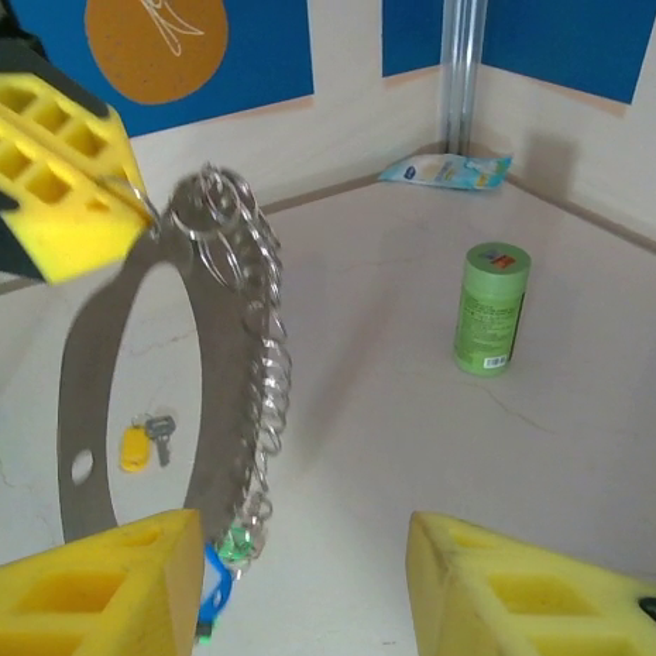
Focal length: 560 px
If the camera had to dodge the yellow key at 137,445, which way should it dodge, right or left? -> Right
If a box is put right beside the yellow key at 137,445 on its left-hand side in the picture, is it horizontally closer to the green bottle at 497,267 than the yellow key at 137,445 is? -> No
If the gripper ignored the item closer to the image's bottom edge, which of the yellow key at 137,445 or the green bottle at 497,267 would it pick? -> The green bottle
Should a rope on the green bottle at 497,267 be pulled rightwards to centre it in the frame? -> No
